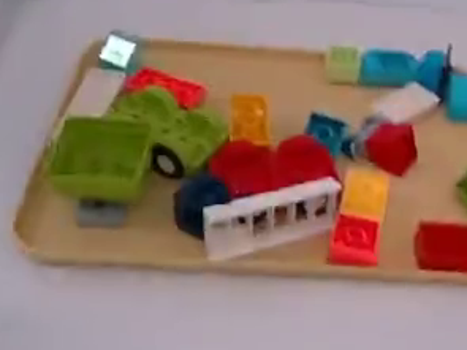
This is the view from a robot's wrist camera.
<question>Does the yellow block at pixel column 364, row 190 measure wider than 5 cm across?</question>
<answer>No</answer>
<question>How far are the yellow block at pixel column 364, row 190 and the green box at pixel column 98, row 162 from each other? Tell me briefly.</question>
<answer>I'd say 19.7 cm.</answer>
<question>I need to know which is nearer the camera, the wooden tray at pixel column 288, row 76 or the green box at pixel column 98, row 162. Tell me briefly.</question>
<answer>The green box is the nearer one.</answer>
